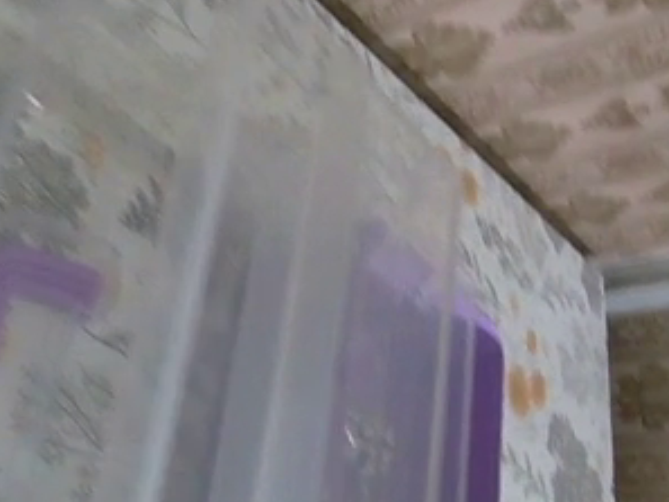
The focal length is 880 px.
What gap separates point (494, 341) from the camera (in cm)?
50.0

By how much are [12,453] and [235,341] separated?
138 millimetres

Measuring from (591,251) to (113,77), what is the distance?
647mm

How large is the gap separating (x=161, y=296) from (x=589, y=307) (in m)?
0.582

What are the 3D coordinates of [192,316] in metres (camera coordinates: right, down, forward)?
(-0.065, 0.030, 0.394)

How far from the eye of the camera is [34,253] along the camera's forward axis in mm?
326

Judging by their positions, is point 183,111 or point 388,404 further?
point 388,404

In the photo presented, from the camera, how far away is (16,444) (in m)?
0.303

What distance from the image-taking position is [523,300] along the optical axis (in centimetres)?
73.0

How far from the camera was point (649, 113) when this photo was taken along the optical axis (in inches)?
27.17

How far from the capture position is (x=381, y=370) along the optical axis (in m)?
0.511

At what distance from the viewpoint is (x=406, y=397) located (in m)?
0.513

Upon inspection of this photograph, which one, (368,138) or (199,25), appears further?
(368,138)

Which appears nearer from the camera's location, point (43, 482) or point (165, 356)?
point (43, 482)

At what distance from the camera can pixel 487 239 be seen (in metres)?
0.694

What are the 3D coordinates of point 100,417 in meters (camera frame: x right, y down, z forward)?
(-0.093, 0.066, 0.339)

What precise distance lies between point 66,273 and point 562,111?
0.464 meters

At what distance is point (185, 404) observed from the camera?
38.1cm

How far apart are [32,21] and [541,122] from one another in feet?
1.496

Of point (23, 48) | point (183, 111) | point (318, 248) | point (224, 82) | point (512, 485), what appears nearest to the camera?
point (23, 48)

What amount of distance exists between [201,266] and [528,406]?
0.380 metres

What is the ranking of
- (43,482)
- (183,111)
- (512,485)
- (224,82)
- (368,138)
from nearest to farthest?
(43,482)
(183,111)
(224,82)
(368,138)
(512,485)

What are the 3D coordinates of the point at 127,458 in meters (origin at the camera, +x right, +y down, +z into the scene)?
(-0.084, 0.084, 0.346)
